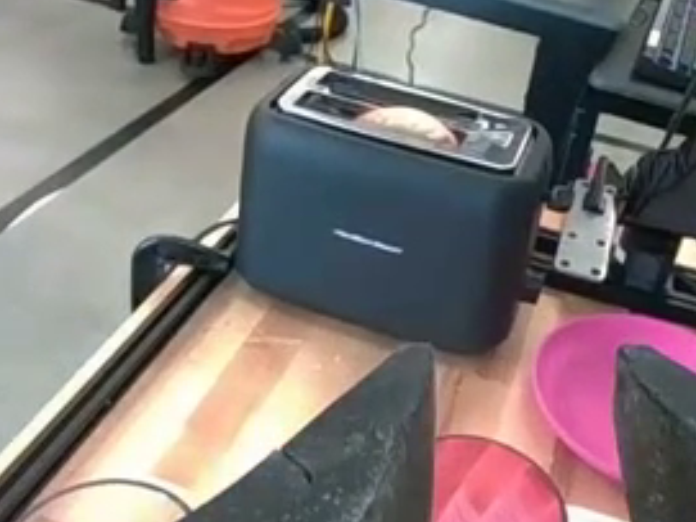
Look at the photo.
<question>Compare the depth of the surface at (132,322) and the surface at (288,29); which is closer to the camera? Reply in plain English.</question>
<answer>Out of the surface at (132,322) and the surface at (288,29), closest to the camera is the surface at (132,322).</answer>
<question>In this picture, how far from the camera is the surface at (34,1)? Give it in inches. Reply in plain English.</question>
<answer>The estimated depth of the surface at (34,1) from the camera is 130.2 inches.</answer>
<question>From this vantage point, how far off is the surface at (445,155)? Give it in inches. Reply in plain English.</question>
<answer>Measured from the camera, the surface at (445,155) is 24.3 inches away.</answer>
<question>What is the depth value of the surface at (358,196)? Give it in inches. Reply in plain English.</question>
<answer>The distance between the lens and the surface at (358,196) is 25.3 inches.</answer>
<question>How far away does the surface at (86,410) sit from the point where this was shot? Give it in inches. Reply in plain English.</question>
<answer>From the lens, the surface at (86,410) is about 24.0 inches away.</answer>
